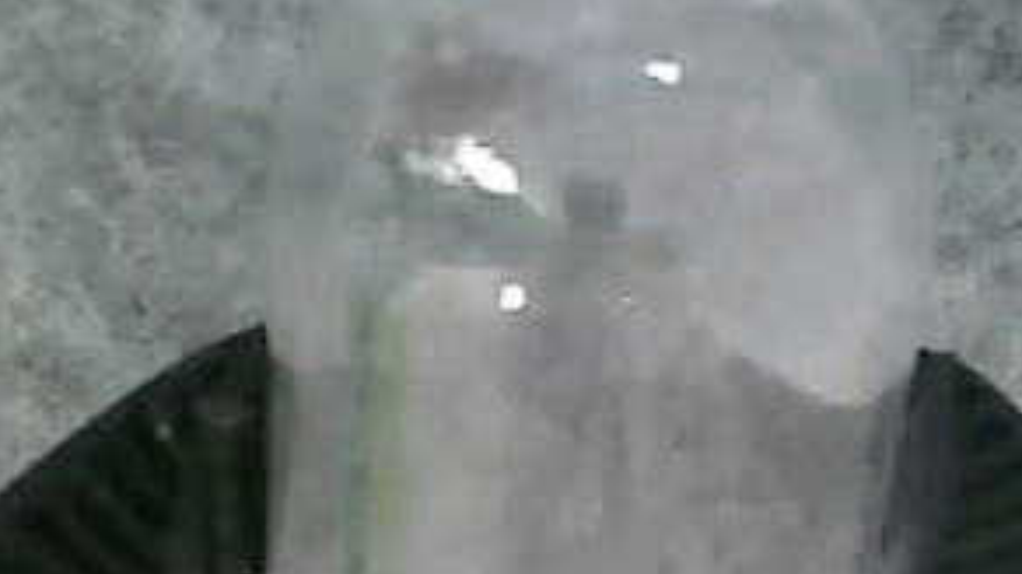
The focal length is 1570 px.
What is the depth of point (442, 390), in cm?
12.4
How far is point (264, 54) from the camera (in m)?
0.120
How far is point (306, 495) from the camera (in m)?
0.127
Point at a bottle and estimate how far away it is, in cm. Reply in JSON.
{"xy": [600, 194], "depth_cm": 11.9}
